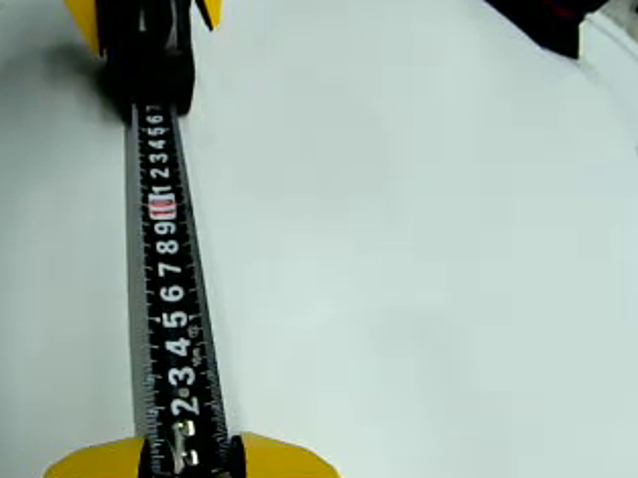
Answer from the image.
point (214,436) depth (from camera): 11 centimetres
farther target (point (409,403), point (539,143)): point (539,143)
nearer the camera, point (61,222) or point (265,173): point (61,222)
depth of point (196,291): 15 centimetres
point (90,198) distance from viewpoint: 17 centimetres
